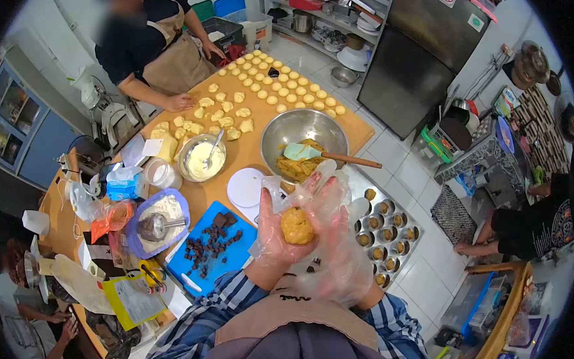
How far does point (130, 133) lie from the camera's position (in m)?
1.442

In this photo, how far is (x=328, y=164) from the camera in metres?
0.333

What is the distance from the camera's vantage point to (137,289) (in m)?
0.422

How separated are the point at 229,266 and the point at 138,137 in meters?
0.674

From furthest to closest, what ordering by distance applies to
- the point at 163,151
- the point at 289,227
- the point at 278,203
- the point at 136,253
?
the point at 163,151, the point at 136,253, the point at 278,203, the point at 289,227

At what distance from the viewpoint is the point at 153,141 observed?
2.184 feet

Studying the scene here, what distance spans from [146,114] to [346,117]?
1766 millimetres

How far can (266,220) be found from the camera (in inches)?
12.16

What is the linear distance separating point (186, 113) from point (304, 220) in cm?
71.1

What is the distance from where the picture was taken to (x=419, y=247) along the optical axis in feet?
4.059

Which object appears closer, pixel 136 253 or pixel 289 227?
pixel 289 227

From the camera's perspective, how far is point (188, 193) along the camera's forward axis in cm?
63.4

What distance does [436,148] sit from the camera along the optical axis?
4.124 ft

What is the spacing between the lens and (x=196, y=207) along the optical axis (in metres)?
0.618

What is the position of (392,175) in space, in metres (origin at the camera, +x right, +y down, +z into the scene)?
(0.854, -0.039, 1.475)

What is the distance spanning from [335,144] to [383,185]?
101.1 cm

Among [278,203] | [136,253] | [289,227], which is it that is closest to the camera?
[289,227]

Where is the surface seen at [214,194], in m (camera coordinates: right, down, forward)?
(-0.243, 0.050, 0.648)

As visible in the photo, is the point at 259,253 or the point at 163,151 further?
the point at 163,151

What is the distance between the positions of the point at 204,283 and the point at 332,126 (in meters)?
0.641

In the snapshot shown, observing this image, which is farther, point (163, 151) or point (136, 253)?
point (163, 151)

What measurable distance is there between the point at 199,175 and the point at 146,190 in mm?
241

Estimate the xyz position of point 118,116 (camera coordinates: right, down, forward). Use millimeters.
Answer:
(-1770, -699, 1509)
